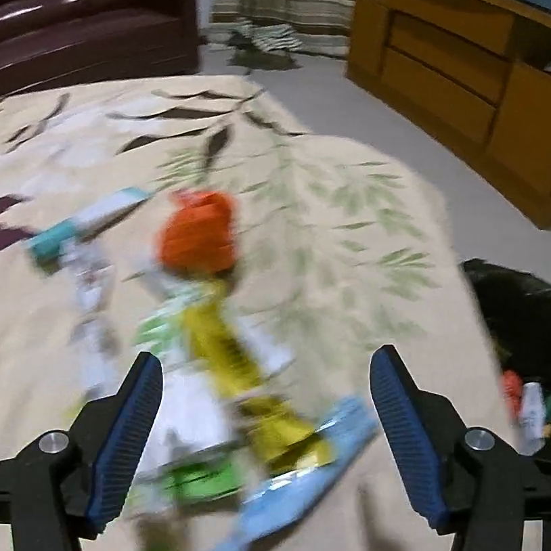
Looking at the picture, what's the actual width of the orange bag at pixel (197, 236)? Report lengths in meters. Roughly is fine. Looks like 0.03 m.
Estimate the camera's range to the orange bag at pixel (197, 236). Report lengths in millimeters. I'd estimate 199 mm.
